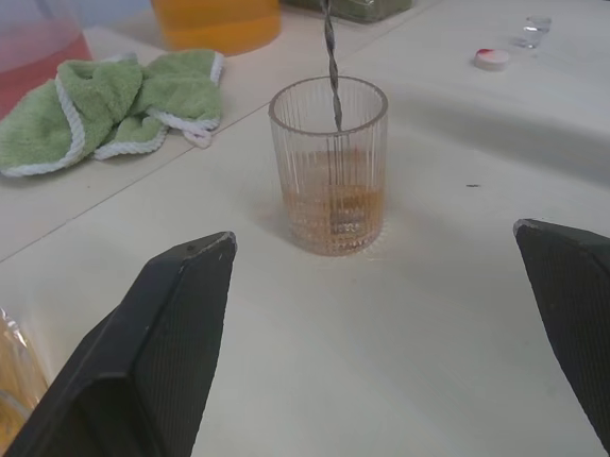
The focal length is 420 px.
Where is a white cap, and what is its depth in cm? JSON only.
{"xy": [488, 58], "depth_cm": 45.2}
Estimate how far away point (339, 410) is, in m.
0.201
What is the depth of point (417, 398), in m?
0.203
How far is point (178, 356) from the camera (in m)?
0.067
